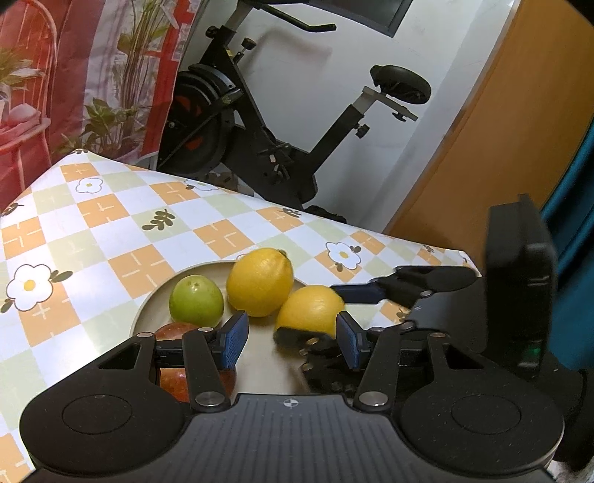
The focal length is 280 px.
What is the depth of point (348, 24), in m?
0.835
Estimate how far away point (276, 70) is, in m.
1.030
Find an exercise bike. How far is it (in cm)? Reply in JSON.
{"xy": [203, 135], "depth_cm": 98.0}
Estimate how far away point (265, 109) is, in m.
1.138
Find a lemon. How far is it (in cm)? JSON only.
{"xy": [260, 279], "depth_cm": 21.3}
